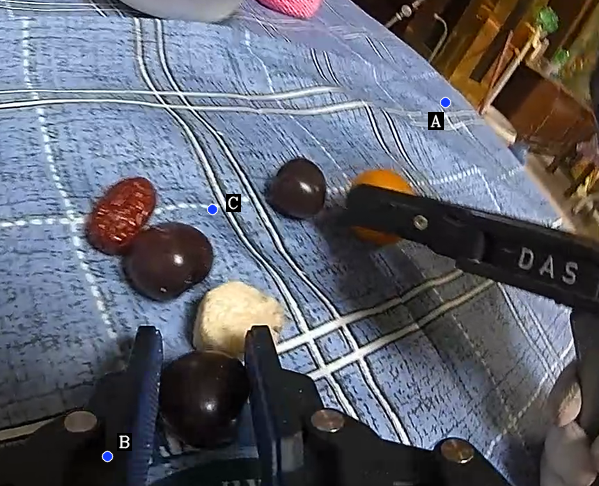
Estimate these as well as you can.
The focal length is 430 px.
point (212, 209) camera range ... 18 cm
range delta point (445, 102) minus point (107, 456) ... 37 cm
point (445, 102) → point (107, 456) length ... 46 cm
